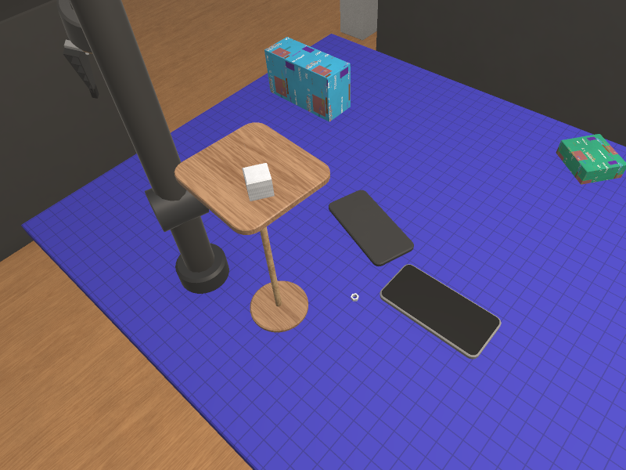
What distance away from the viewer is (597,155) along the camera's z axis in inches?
31.47

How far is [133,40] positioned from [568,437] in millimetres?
622

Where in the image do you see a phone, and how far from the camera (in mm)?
(440, 311), 653 mm

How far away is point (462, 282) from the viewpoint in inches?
27.17

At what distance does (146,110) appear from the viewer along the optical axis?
501 millimetres

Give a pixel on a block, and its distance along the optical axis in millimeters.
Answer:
(258, 182), 442 millimeters

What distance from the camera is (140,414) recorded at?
4.063ft

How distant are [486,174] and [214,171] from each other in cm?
52.0

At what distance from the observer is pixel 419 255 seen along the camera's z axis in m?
0.725

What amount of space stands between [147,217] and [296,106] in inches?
14.93

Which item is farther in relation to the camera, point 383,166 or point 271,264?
point 383,166

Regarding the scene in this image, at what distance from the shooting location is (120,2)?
442mm

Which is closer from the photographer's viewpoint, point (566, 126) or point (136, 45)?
point (136, 45)

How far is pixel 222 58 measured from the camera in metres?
2.349

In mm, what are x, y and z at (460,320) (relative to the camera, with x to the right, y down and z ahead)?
(194, 113, 642)

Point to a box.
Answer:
(309,78)

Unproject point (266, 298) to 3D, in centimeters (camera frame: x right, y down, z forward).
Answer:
(-6.5, 8.9, 68.2)

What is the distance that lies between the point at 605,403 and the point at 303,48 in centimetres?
76.4

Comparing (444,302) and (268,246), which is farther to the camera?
(444,302)

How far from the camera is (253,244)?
758mm
